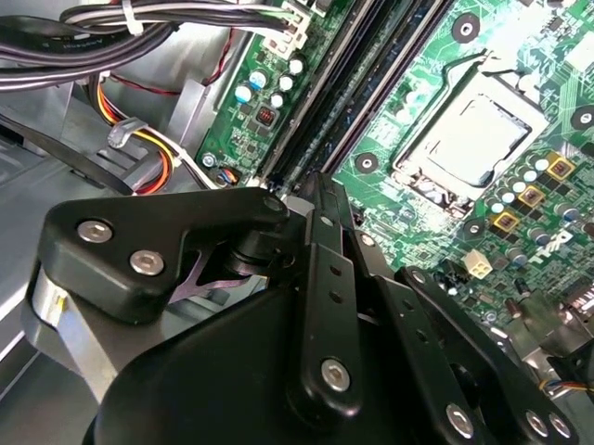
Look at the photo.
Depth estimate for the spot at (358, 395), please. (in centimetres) 6.1
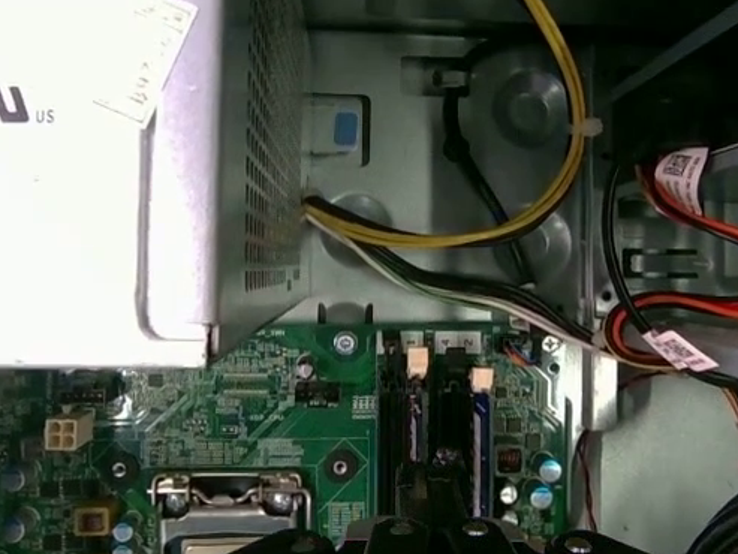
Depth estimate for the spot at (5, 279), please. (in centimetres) 6.7
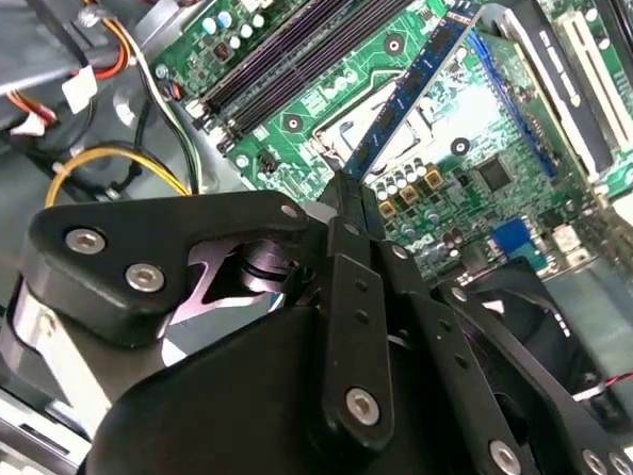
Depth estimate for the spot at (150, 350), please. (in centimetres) 7.4
